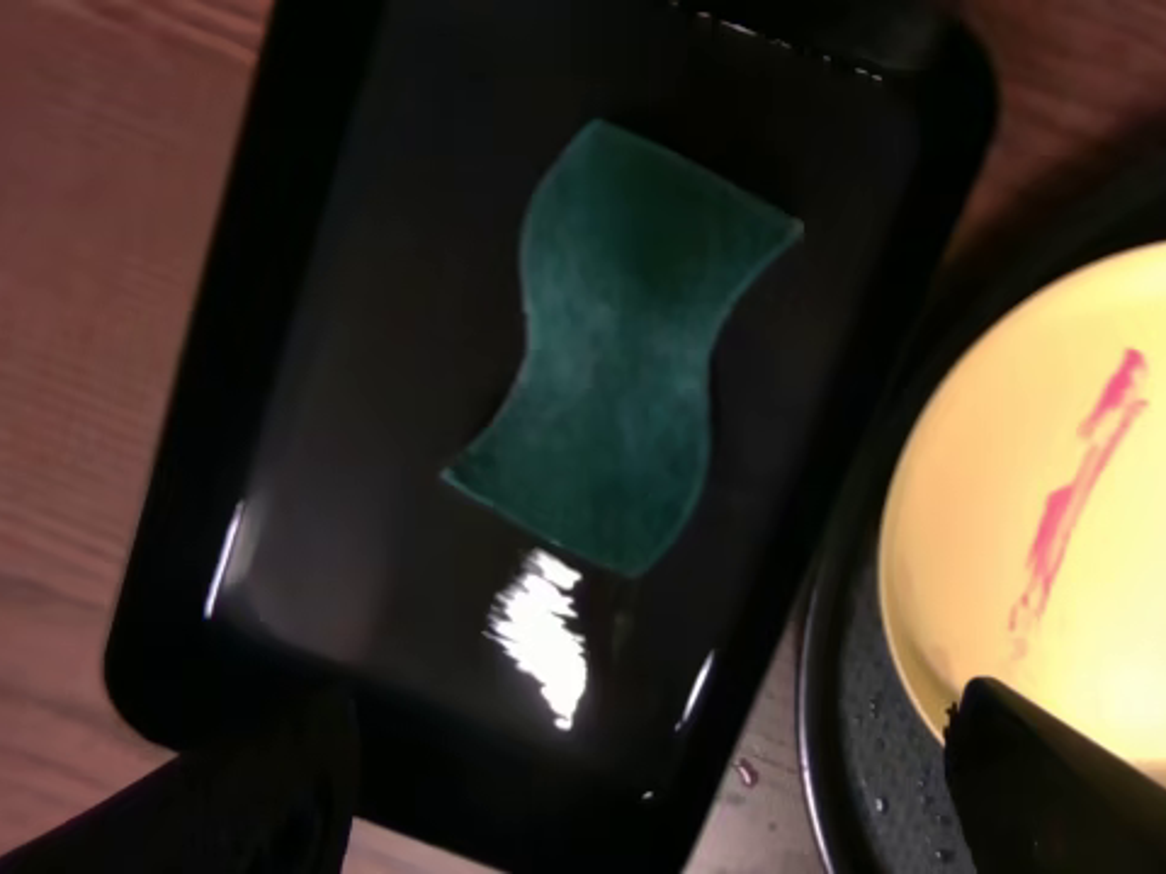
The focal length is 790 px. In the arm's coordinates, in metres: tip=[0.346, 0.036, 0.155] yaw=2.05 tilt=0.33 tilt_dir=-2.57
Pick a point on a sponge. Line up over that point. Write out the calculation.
Sponge: at (627, 341)
Spot straight below the gripper: (667, 488)
Offset right in the image ≈ -0.012 m
Offset up in the image ≈ 0.044 m
Image right, in the arm's axes = (cos(yaw), sin(yaw)) = (cos(2.05), sin(2.05)) = (-0.461, 0.887)
Image up, in the arm's axes = (-sin(yaw), cos(yaw)) = (-0.887, -0.461)
Move = offset right × image right + offset up × image up = -0.012 × (-0.461, 0.887) + 0.044 × (-0.887, -0.461) = (-0.033, -0.031) m
Goal = tip + move = (0.346, 0.036) + (-0.033, -0.031) = (0.313, 0.005) m
Distance to move = √((-0.033)² + (-0.031)²) = 0.045 m
Lined up already (within 0.02 m)? 0.045 ≥ 0.02, so no
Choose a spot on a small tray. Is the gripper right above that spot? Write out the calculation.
Small tray: at (309, 486)
Spot straight below the gripper: (667, 488)
Offset right in the image ≈ -0.121 m
Offset up in the image ≈ -0.006 m
Image right, in the arm's axes = (cos(yaw), sin(yaw)) = (cos(2.05), sin(2.05)) = (-0.461, 0.887)
Image up, in the arm's axes = (-sin(yaw), cos(yaw)) = (-0.887, -0.461)
Move = offset right × image right + offset up × image up = -0.121 × (-0.461, 0.887) + (-0.006) × (-0.887, -0.461) = (0.061, -0.105) m
Goal = tip + move = (0.346, 0.036) + (0.061, -0.105) = (0.407, -0.069) m
Distance to move = √(0.061² + (-0.105)²) = 0.121 m
Lined up (within 0.02 m)? 0.121 ≥ 0.02, so no
